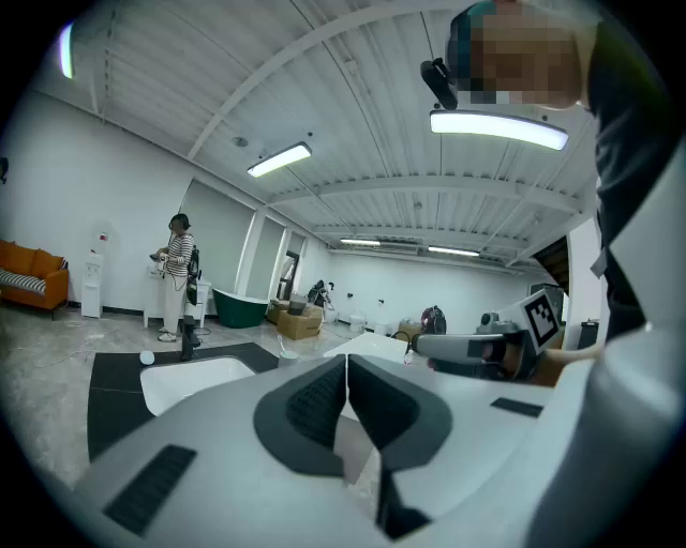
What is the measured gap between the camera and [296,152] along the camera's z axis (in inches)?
60.18

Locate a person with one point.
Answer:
[177, 282]

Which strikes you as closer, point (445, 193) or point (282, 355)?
point (282, 355)

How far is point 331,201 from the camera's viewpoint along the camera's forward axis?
3210 millimetres

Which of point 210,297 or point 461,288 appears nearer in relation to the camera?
point 210,297

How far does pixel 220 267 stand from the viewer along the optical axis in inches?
114.34

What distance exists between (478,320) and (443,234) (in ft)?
8.766

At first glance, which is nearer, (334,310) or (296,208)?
(296,208)

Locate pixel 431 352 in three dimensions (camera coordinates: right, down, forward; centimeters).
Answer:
(8.4, 7.8, 13.8)

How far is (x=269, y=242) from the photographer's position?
3.945m

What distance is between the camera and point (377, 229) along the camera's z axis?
3.963 meters

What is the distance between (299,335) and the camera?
3049 mm

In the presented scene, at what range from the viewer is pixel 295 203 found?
360.2cm

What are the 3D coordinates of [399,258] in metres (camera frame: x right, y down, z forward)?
(1.658, -0.483, 4.851)

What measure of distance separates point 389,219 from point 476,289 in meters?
3.198

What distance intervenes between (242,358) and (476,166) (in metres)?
2.816

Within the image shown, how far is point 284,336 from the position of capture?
118.81 inches

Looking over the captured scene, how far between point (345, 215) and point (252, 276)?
271.9cm
